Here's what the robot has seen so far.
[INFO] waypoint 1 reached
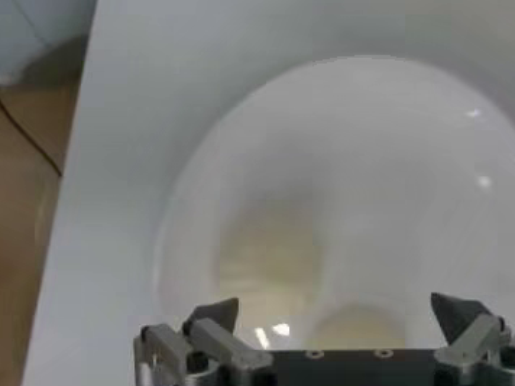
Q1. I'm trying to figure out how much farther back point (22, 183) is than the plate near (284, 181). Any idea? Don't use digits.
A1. Sixty-six centimetres.

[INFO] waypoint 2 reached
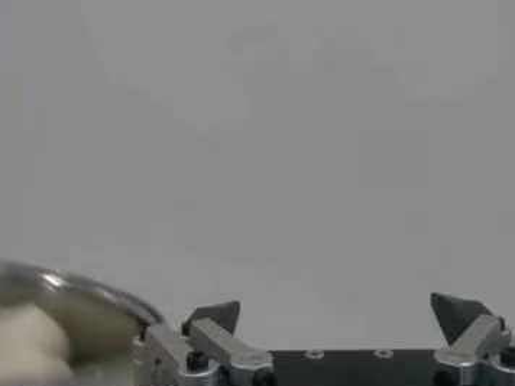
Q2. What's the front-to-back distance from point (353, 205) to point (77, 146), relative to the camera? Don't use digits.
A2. Twenty centimetres.

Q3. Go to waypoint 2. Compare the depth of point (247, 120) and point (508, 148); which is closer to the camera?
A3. Point (508, 148).

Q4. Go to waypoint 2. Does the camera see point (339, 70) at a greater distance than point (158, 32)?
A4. Nope.

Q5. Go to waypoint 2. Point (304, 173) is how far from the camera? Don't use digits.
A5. Sixty centimetres.

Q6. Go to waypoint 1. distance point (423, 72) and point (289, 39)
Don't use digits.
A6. Ten centimetres.

